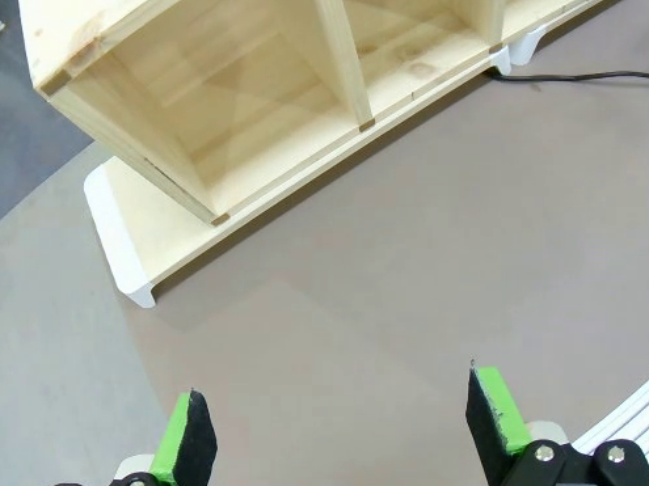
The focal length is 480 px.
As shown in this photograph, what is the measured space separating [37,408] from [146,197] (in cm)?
138.6

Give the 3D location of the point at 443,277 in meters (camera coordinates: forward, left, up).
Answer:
(0.506, -0.130, -0.036)

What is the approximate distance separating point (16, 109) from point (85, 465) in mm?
1671

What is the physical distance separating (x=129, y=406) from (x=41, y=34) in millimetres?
1365

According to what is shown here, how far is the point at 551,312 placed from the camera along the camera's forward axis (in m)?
0.470

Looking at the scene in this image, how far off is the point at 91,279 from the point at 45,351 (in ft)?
1.102

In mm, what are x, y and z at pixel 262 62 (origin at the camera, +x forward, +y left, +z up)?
(551, 73, 222)

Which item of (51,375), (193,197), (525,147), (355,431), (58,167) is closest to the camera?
(193,197)

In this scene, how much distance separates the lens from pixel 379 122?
510 millimetres

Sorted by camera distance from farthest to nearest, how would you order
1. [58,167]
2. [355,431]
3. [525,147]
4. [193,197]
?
1. [58,167]
2. [525,147]
3. [355,431]
4. [193,197]

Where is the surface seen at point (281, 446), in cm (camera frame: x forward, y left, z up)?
(48.9, 4.5, -22.3)

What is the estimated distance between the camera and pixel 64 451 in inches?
54.15

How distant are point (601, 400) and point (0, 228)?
2131 mm

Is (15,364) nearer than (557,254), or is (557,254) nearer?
(557,254)

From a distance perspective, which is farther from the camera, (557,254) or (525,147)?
(525,147)

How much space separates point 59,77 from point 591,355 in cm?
54.2

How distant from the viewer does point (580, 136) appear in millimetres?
517

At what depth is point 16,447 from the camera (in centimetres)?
141.8

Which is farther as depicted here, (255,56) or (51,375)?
(51,375)

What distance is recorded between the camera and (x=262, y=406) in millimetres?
506

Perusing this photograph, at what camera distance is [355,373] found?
497 mm

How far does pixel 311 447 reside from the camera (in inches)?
18.98

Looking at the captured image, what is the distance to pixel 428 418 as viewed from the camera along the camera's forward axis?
1.530ft
